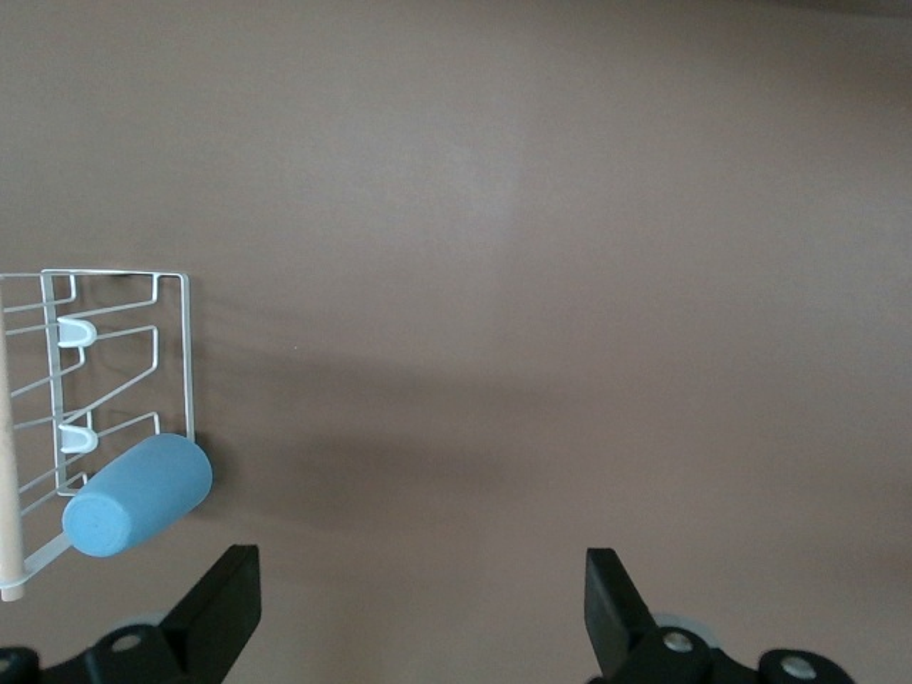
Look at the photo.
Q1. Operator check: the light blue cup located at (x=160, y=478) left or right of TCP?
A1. Left.

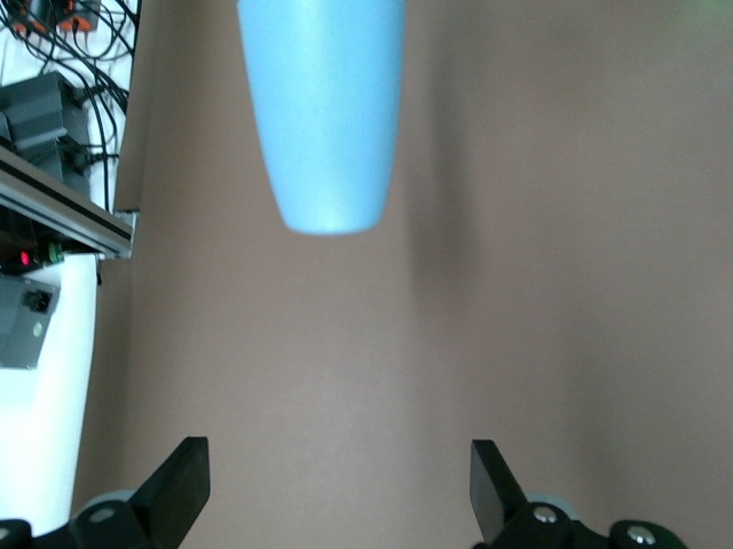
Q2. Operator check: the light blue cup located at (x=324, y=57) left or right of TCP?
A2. Left.

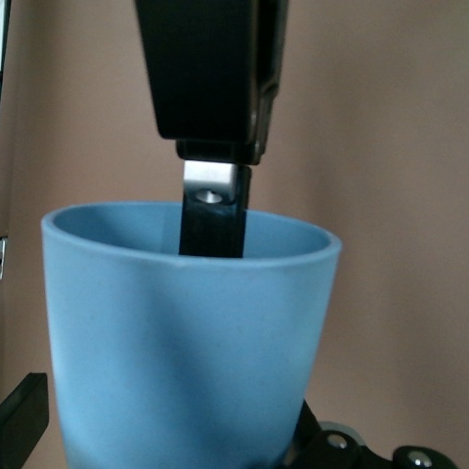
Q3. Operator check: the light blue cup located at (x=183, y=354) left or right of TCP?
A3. Right.

